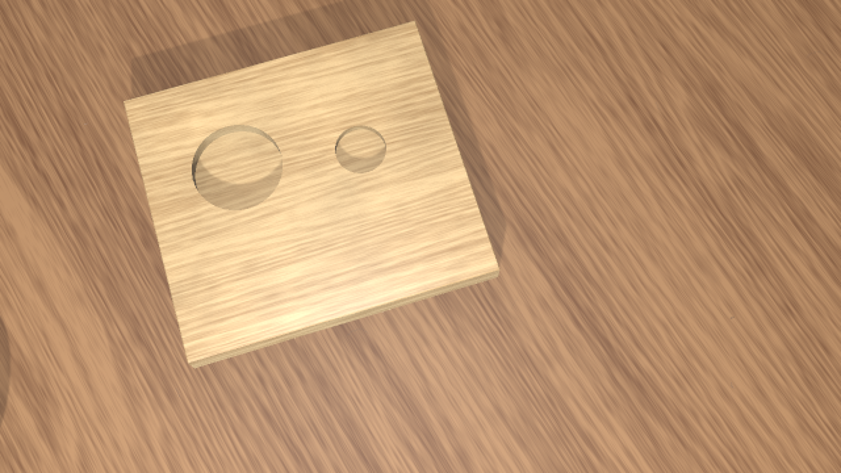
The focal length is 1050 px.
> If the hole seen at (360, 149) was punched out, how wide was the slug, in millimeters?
29 mm
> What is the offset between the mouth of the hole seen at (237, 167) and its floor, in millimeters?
10 mm
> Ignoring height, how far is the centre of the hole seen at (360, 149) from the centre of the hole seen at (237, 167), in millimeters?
70 mm
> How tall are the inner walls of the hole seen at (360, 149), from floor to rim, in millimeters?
6 mm
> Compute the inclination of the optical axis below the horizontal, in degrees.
73°
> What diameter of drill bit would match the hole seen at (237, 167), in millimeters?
51 mm
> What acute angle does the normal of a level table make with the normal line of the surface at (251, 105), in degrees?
0°
